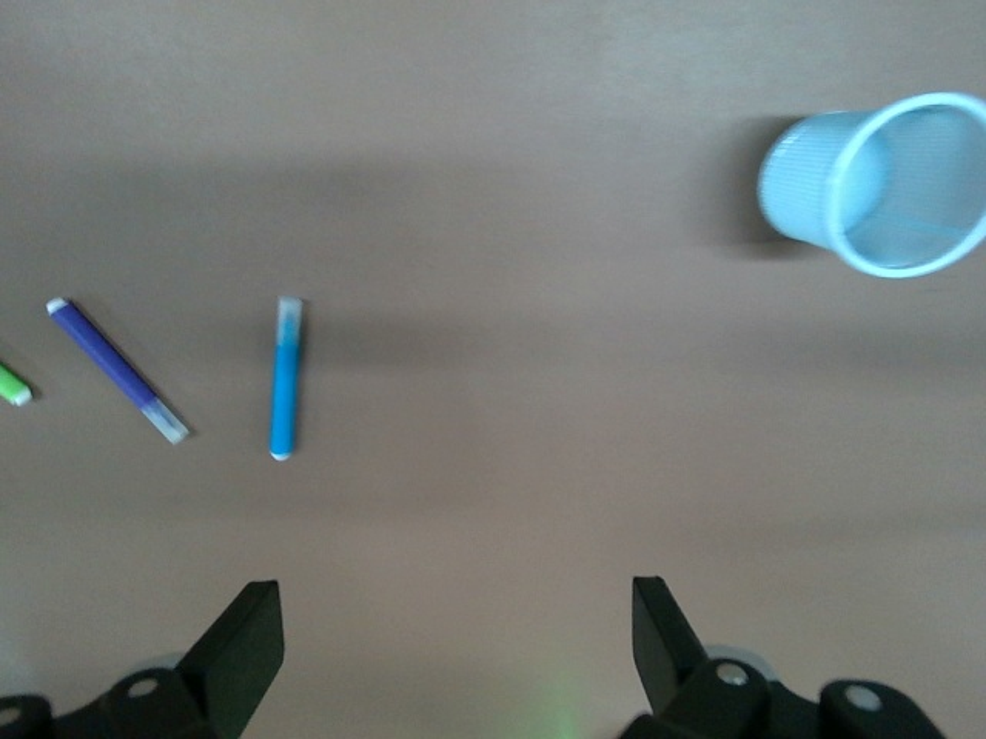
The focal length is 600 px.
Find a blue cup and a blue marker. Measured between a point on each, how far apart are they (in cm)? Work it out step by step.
Blue cup: at (882, 188), depth ≈ 37.5 cm
Blue marker: at (288, 307), depth ≈ 42.7 cm
Gap across the image ≈ 40.0 cm
Depth gap = 42.7 - 37.5 = 5.2 cm
Straight-line distance = sqrt(gap across the image^2 + depth gap^2) = sqrt(40.0^2 + 5.2^2) = 40.3 cm
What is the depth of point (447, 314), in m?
0.430
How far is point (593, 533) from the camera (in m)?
0.503
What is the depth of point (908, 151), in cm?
34.7
